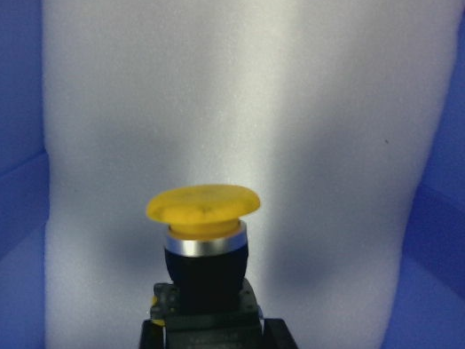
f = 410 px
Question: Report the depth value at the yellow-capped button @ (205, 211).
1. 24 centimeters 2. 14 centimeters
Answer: 2

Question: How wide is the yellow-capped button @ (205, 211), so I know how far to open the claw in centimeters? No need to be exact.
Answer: 4 centimeters.

